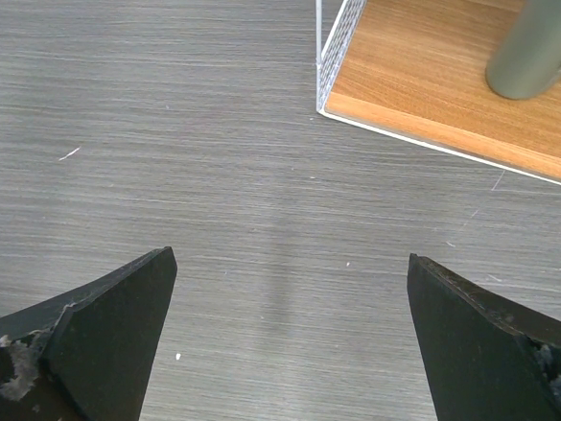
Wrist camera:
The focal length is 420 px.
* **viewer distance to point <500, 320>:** 8.4 centimetres
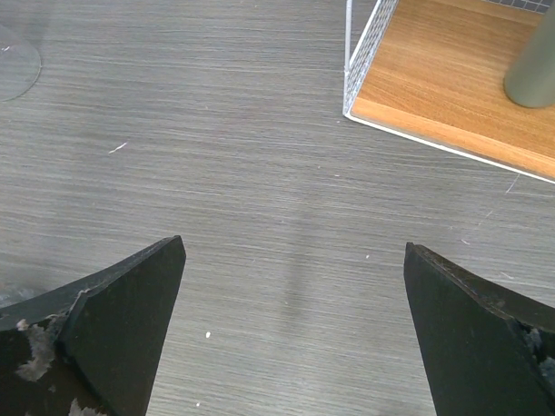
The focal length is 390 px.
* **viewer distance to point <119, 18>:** 52.9 centimetres
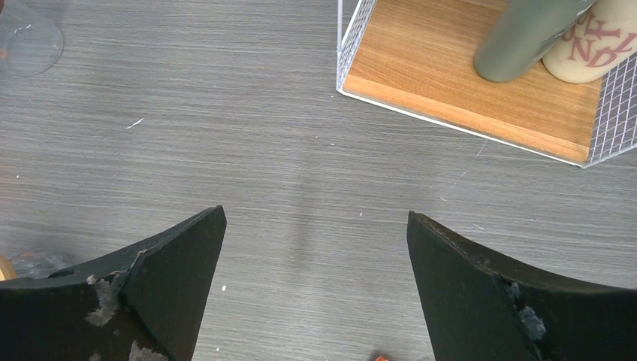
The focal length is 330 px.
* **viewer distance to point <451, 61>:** 40.1 centimetres
